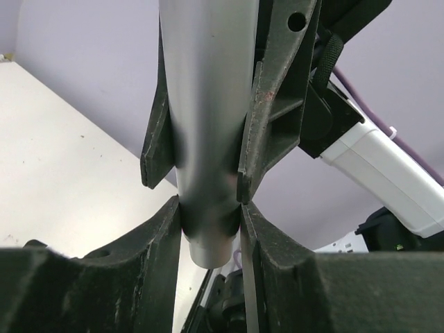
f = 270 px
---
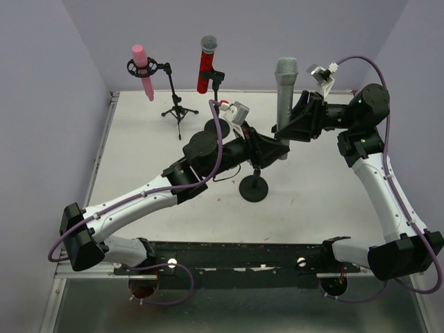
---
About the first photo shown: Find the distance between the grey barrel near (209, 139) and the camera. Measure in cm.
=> 10.1
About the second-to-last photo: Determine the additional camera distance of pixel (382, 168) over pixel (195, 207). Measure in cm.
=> 15.3
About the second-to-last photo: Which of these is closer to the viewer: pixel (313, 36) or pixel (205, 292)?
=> pixel (313, 36)
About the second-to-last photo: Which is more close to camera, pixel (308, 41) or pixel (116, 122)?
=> pixel (308, 41)
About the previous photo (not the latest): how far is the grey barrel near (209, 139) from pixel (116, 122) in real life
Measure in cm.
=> 71.0
